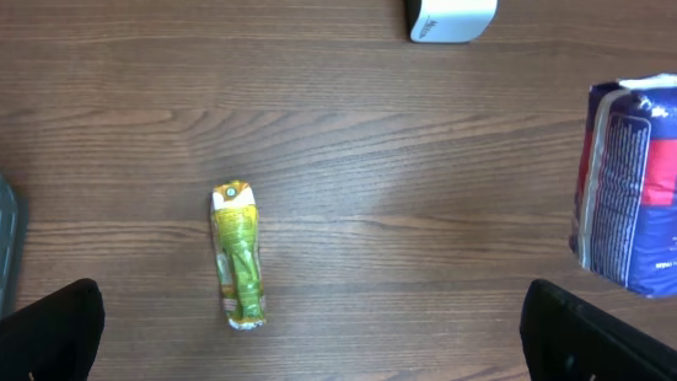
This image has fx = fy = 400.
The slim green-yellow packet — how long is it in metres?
approximately 0.138m

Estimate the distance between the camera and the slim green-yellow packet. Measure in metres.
approximately 0.377m

